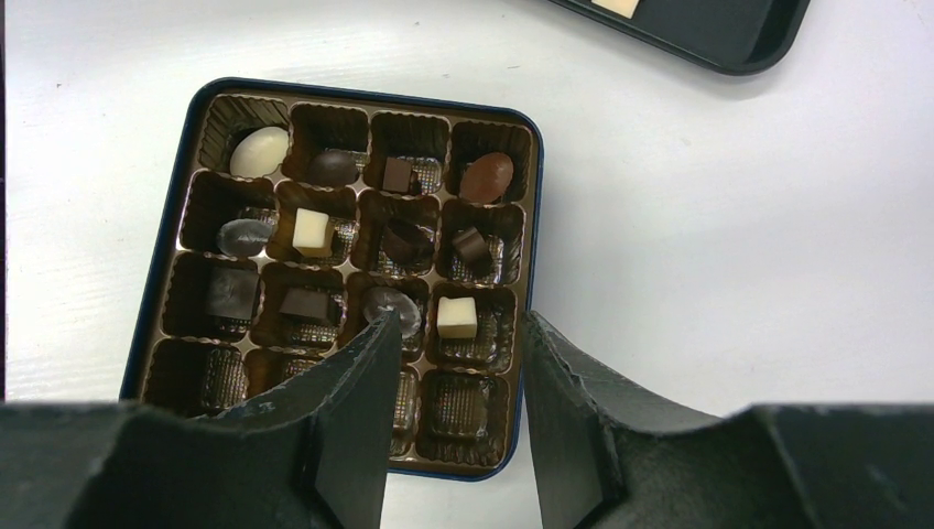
> From the wrist camera's view, which side of the brown gridded liner faces toward the gripper: right or left?
Right.
> If this photo were printed on thin paper and viewed from the printed side, on which side would the cream square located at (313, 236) be: left or right?
Left.
> Suppose the cream square gets flicked horizontally so it leaves the picture as soon as possible. Does it go right or left?
Left.
> To grab the brown gridded liner, should the gripper head left or right in the camera's view?
Left.
